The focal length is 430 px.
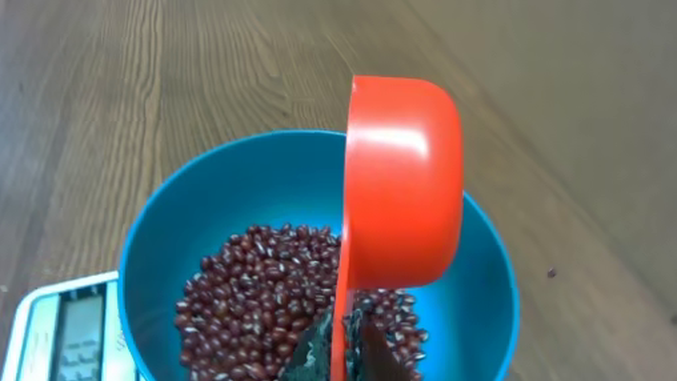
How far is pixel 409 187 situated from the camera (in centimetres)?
10.5

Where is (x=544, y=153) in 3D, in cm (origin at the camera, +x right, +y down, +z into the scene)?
(21.8, -3.9, 44.8)

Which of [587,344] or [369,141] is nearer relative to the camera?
[369,141]

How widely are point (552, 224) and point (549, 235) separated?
1.6 centimetres

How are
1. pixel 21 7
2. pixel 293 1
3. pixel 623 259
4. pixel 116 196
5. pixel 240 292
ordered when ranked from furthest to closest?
pixel 293 1 → pixel 21 7 → pixel 623 259 → pixel 116 196 → pixel 240 292

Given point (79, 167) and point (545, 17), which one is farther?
point (545, 17)

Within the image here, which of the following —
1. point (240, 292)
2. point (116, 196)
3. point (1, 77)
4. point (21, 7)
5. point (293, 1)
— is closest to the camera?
point (240, 292)

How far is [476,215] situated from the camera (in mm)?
216

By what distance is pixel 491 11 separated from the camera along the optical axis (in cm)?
50.6

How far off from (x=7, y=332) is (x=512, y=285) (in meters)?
0.266

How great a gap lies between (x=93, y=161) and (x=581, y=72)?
43.0 centimetres

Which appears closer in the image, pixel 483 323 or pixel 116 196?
pixel 483 323

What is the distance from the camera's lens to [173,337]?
0.631 ft

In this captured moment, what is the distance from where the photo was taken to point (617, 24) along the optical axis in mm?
354

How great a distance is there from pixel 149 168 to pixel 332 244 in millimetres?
177

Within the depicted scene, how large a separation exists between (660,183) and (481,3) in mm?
307

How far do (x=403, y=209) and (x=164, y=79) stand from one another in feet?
1.328

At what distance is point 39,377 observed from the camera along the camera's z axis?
0.215m

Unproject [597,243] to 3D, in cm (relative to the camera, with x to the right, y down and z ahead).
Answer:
(22.6, 4.6, 36.7)

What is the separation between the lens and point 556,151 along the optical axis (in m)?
0.431

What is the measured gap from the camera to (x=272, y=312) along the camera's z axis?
0.700ft

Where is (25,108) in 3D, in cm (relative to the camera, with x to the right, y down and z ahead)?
(-26.8, -7.1, 37.8)

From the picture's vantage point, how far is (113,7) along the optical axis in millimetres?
535
